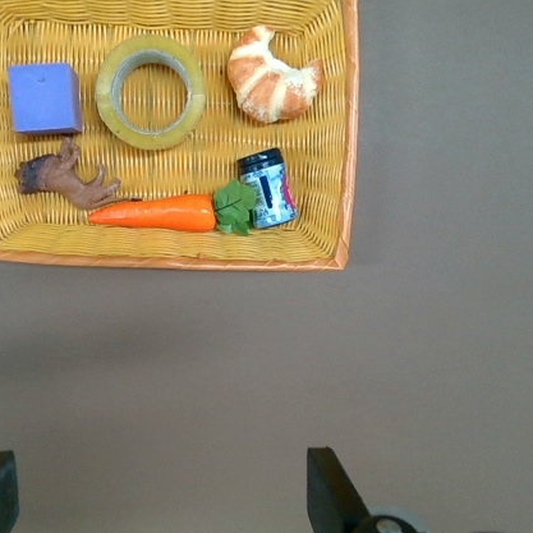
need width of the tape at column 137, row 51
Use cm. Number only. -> 11.0
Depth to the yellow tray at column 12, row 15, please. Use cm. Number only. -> 51.0
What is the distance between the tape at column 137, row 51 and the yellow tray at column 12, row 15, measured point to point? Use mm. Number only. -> 143
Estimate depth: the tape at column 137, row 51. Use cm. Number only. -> 49.0
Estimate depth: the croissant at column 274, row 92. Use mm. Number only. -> 497
